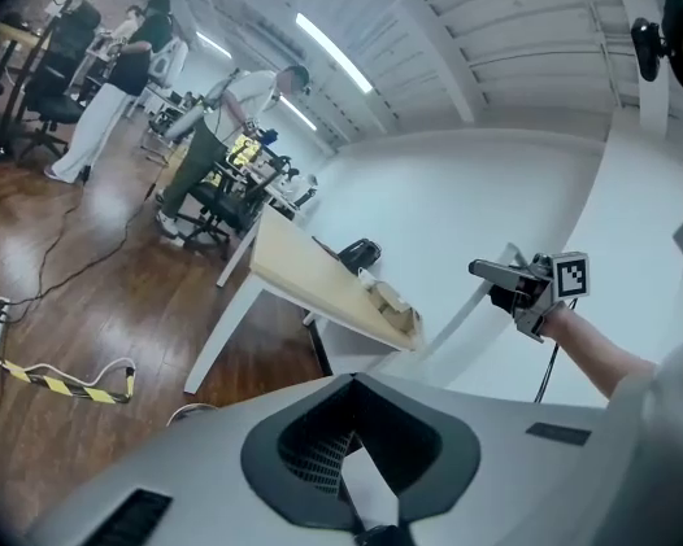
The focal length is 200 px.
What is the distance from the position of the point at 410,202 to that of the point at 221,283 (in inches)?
72.62

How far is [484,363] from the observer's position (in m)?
0.602

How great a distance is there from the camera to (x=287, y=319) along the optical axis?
1811 mm

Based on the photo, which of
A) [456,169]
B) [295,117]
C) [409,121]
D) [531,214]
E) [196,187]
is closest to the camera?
[531,214]

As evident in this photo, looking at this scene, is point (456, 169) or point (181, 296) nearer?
point (181, 296)

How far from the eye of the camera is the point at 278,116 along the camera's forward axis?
3.864 meters

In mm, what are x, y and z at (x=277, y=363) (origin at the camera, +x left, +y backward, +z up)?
(455, -1276, -635)

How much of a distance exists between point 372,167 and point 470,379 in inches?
120.09

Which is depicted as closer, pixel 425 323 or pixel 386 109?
pixel 425 323

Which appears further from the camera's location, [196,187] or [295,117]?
[295,117]

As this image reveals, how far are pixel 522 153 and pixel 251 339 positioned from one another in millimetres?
2534

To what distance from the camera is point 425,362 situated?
3.274ft

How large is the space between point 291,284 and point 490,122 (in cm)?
232.3

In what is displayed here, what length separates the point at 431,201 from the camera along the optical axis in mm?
1577

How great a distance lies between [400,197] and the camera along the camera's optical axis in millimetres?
1942

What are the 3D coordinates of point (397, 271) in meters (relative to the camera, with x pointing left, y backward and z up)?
(-0.442, -1.492, 0.010)

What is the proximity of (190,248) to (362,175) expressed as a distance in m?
2.581

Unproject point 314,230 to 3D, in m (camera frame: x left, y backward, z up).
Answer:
(0.440, -3.159, 0.702)

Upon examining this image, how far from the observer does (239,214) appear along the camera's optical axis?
1586 millimetres

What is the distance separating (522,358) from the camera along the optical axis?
1.671 ft

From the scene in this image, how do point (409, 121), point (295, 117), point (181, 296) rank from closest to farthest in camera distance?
point (181, 296) → point (409, 121) → point (295, 117)

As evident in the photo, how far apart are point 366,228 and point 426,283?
1059 mm

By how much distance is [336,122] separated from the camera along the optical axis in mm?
3938
